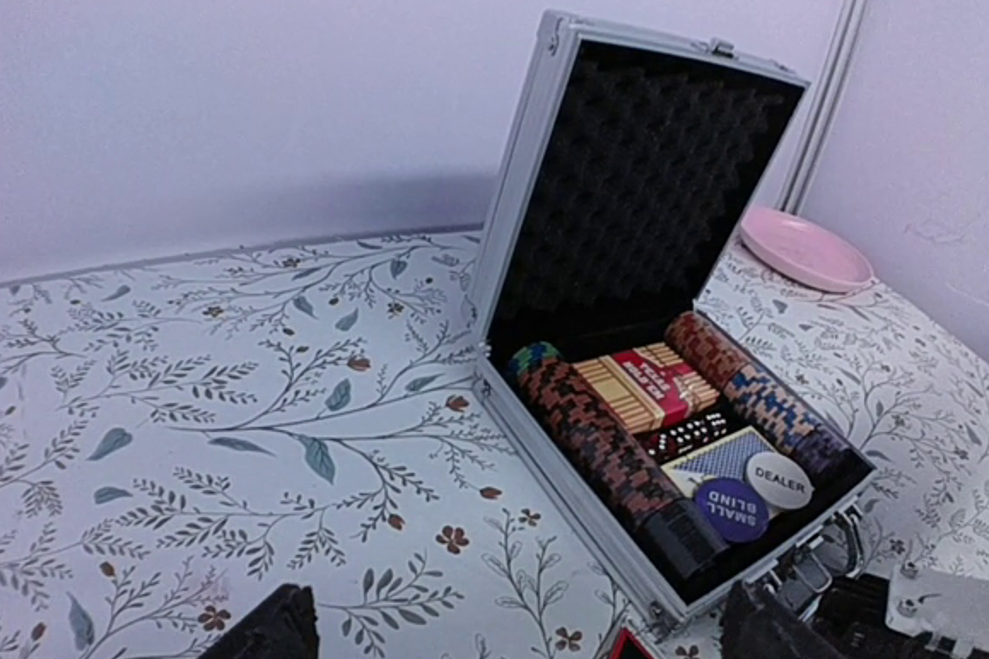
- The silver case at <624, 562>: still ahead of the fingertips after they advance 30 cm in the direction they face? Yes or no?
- no
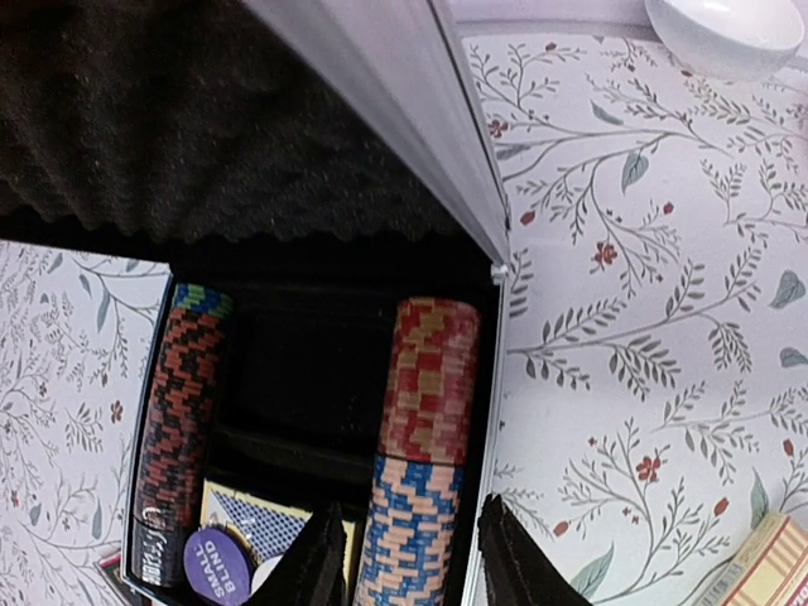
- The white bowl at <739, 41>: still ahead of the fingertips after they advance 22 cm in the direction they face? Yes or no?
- no
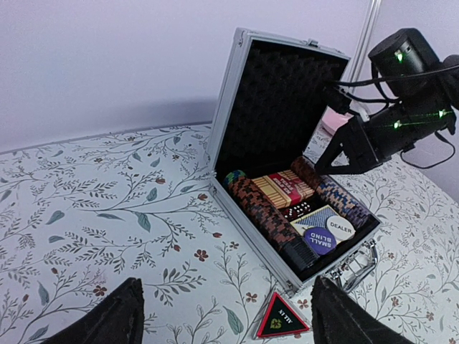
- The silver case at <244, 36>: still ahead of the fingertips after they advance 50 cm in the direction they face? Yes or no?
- no
